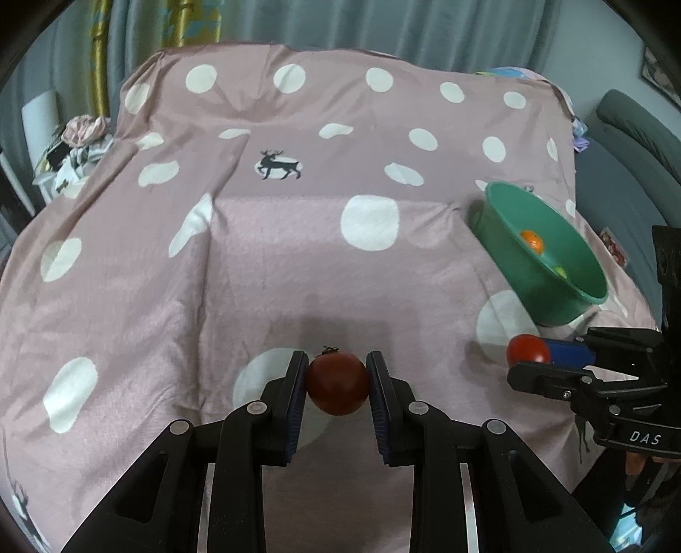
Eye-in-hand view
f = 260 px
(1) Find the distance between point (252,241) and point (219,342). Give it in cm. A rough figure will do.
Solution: 10 cm
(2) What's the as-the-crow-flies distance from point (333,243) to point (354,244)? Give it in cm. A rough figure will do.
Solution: 2 cm
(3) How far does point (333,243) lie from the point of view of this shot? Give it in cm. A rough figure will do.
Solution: 26 cm
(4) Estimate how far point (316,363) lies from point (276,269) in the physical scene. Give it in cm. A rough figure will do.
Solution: 13 cm
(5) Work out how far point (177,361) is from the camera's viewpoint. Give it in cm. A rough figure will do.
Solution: 13 cm
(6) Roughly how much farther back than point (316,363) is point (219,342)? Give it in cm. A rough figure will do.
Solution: 6 cm
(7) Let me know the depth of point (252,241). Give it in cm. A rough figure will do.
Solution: 23 cm
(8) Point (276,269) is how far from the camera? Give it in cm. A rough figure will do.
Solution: 22 cm
